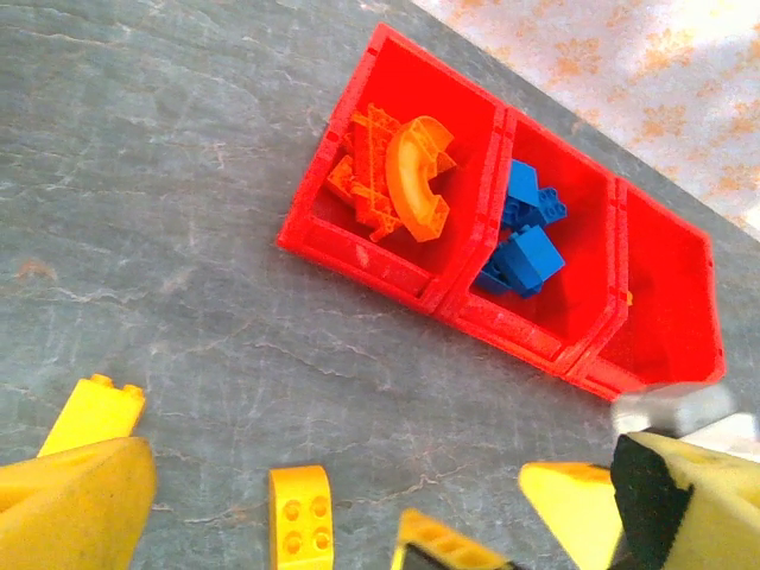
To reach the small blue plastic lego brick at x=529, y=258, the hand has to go right.
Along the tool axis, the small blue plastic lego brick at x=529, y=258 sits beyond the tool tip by twenty-six centimetres.
